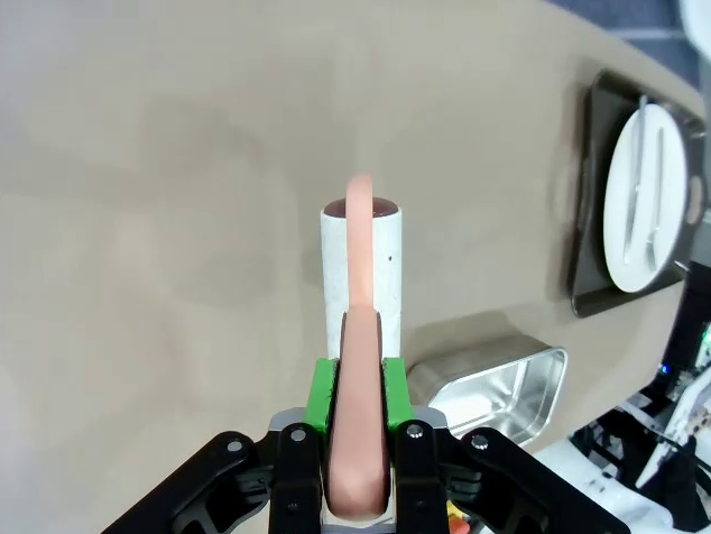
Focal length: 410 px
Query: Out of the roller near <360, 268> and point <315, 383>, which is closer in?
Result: point <315, 383>
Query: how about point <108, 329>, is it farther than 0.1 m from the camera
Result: yes
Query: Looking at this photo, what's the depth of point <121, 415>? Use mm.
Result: 273 mm
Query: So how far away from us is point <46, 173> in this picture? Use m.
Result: 0.208 m
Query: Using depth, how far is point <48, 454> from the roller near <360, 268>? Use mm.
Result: 320 mm
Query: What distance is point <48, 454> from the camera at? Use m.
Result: 0.251 m
